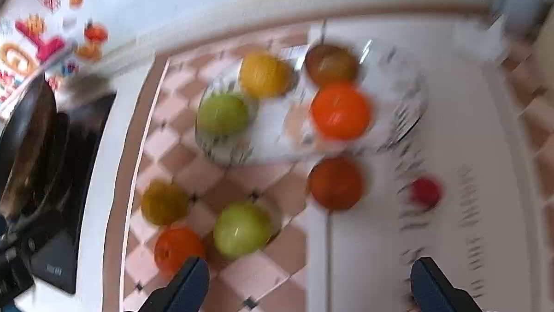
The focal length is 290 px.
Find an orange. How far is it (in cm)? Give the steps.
Position in the image: (339, 109)
Edges: (310, 111), (371, 111)
Size in the image = 371 - 310 = 61 px
Actual size ≈ 6.1 cm
Distance = focal length × actual size / size in the image = 290 × 6.1 / 61 = 29.0 cm
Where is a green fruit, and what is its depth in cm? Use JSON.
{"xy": [242, 230], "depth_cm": 26.1}
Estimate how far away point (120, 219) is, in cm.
35.9
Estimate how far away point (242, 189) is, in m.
0.328
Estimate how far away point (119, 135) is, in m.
0.419
